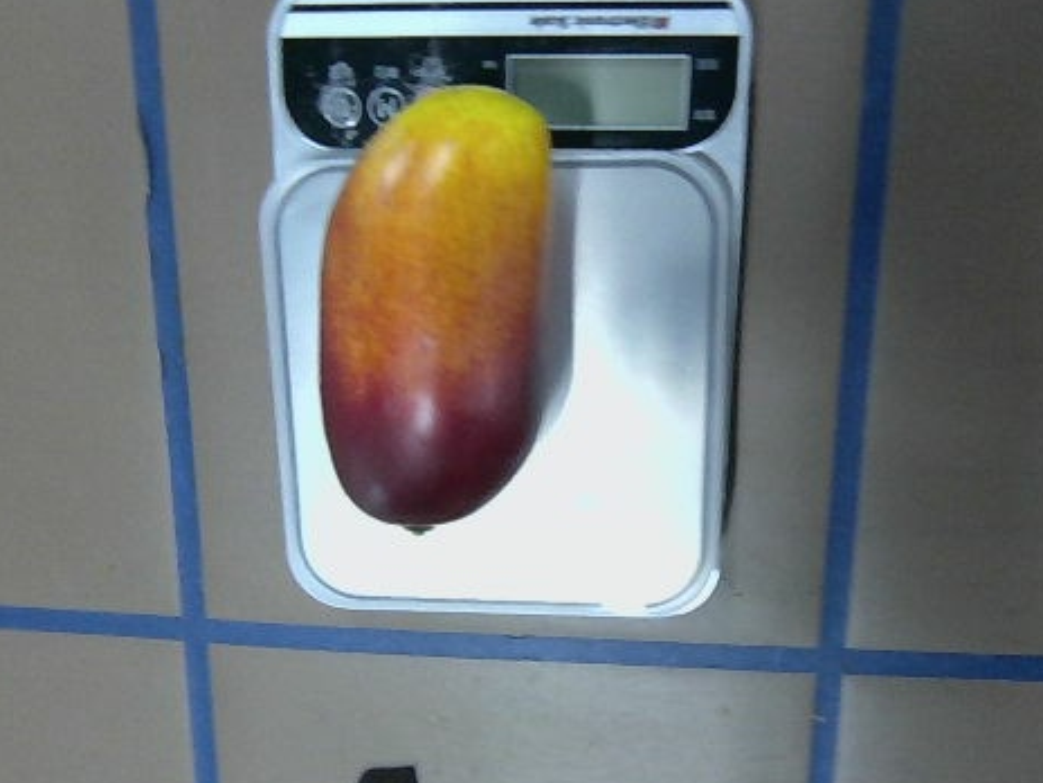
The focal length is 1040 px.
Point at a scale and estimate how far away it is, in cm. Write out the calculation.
Position in the image: (632, 57)
Edge pixels: (266, 282), (736, 294)
Size in pixels = sqrt((736 - 266)^2 + (294 - 282)^2) = 470 px
Physical size ≈ 15.6 cm
Distance = focal length * physical size / size in pixels = 1040 * 15.6 / 470 = 34.5 cm
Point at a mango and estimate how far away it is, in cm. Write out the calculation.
Position in the image: (432, 264)
Edge pixels: (425, 528), (441, 89)
Size in pixels = sqrt((441 - 425)^2 + (528 - 89)^2) = 439 px
Physical size ≈ 12.4 cm
Distance = focal length * physical size / size in pixels = 1040 * 12.4 / 439 = 29.4 cm
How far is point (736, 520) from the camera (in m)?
0.371
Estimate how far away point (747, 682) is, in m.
0.384
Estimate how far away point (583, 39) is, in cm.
32.3
